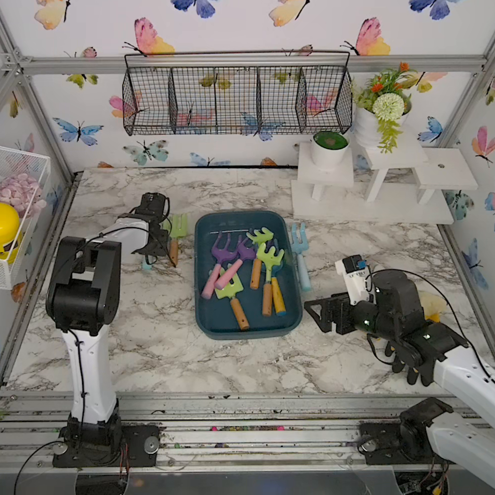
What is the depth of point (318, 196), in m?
1.134
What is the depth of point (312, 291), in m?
0.974
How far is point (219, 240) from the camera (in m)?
1.066
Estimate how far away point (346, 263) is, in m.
0.740
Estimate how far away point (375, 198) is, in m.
1.135
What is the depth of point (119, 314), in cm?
93.6
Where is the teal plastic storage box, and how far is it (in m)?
(217, 318), 0.916 m
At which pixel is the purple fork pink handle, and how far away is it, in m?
(220, 255), 1.034 m
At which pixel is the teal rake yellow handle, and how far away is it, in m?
(279, 305), 0.928 m
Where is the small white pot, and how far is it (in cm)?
(329, 147), 97.4 cm
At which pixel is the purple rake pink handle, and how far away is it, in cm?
(245, 251), 103.9 cm
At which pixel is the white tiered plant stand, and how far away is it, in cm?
(376, 186), 109.3 cm
